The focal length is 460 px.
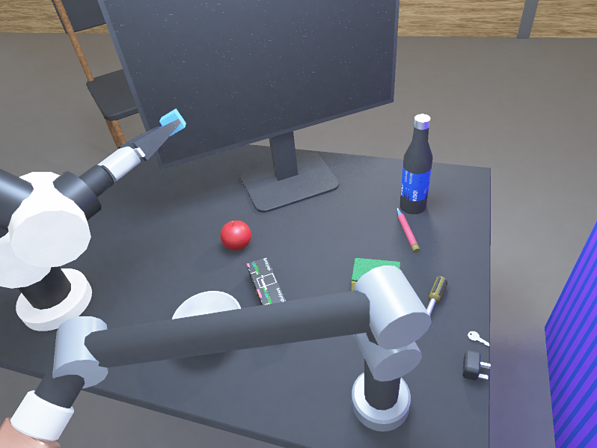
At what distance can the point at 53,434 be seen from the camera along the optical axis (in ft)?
1.98

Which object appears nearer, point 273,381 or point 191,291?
point 273,381

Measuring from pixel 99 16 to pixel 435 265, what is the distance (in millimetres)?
1827

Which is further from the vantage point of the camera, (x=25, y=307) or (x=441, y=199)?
(x=441, y=199)

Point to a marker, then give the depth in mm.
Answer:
[408,232], 984 mm

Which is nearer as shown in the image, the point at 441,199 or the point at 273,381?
the point at 273,381

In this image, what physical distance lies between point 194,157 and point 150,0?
0.33 meters

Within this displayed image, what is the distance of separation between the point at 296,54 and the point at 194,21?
21.9 cm

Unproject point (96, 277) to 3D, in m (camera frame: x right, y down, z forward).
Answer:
(-0.435, 0.116, 0.988)

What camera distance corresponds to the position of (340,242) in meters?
1.00

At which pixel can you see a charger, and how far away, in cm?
[473,366], 73.0 cm

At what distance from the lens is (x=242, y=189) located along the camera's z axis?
1164 mm

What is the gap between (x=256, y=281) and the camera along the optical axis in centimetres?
89.3

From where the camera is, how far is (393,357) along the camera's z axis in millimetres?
563

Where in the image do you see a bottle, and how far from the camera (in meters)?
(417, 169), 0.955 meters

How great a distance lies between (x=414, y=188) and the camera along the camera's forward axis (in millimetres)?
992

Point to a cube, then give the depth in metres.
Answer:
(173, 118), 0.829 metres

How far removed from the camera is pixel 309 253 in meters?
0.98

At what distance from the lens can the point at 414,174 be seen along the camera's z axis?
96.7 cm

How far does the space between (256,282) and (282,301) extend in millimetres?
71

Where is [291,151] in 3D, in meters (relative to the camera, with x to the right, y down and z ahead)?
(-0.017, -0.177, 1.117)
